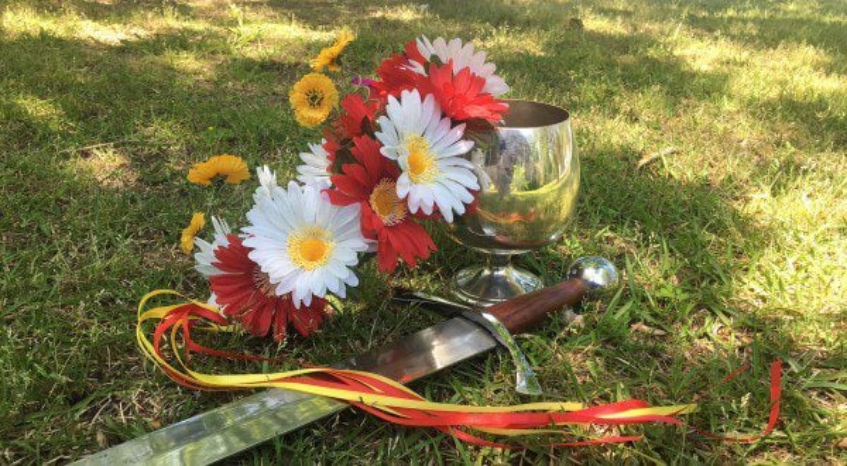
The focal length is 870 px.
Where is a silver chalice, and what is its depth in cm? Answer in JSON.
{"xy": [517, 199], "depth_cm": 68.7}
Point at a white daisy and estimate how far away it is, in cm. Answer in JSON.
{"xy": [427, 156], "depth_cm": 63.5}
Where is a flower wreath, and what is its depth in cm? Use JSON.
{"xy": [352, 182], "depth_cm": 62.1}
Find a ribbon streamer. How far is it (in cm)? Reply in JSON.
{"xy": [401, 397], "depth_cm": 61.7}
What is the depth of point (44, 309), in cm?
73.0
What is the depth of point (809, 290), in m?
0.803
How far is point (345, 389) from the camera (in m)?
0.614
